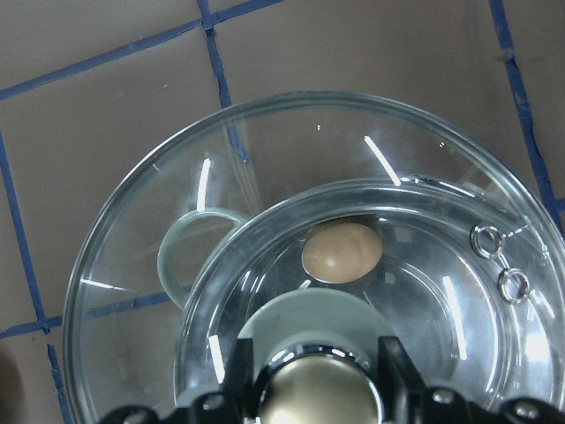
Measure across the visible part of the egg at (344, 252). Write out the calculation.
Physical span ≈ 5.3 cm
Edge pixels: (302, 252), (381, 252)
Apparent span = 381 - 302 = 79 px
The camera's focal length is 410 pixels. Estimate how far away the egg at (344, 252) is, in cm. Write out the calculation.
Distance = focal length * physical span / apparent span = 410 * 5.3 / 79 = 27.5 cm
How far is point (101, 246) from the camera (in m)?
0.205
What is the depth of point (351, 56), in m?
0.353
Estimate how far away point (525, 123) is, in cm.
33.0
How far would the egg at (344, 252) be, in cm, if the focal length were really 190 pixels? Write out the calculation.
Distance = focal length * physical span / apparent span = 190 * 5.3 / 79 = 12.7 cm
